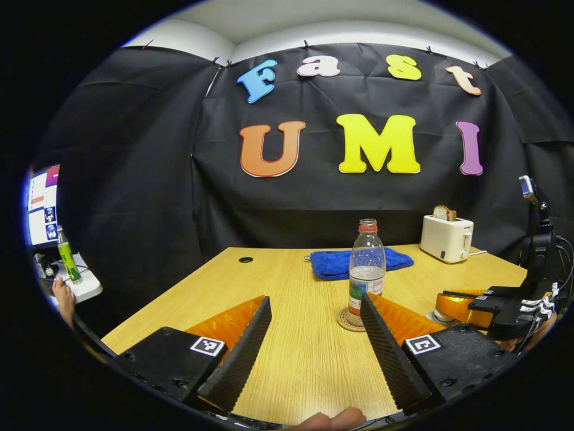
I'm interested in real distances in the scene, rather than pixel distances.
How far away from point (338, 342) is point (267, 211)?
1.996 feet

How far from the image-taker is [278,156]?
0.752 metres

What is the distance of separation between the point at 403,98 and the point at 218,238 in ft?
3.673

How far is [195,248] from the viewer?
79.8 cm

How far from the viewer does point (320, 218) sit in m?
0.734

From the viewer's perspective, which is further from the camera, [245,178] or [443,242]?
[245,178]

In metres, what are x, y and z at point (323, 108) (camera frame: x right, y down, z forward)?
(0.138, -0.530, 0.695)

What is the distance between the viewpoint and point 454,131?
0.505m

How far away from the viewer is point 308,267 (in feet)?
1.853

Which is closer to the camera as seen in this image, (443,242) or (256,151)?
(443,242)

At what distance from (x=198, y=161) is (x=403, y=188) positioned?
89.8 cm

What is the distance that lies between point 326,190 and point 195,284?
23.14 inches

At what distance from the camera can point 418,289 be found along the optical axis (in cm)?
35.3

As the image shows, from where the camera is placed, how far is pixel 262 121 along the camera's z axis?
76.0 cm

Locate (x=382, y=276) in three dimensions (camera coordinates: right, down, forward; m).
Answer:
(0.143, 0.107, 0.250)

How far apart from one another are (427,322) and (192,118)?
3.506 ft

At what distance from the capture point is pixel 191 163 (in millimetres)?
777

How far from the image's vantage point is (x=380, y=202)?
0.670m

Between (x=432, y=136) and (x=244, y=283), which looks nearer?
(x=244, y=283)

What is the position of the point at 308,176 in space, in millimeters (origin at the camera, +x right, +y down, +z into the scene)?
(81, -176, 729)

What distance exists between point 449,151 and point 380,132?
32.6cm
